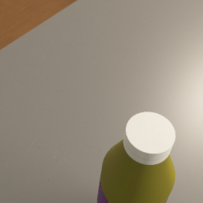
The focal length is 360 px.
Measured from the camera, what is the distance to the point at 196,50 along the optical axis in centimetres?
50.4

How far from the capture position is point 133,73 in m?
0.467

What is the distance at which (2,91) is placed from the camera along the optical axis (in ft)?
1.422

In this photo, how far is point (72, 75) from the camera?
17.98 inches

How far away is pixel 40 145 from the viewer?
1.280ft
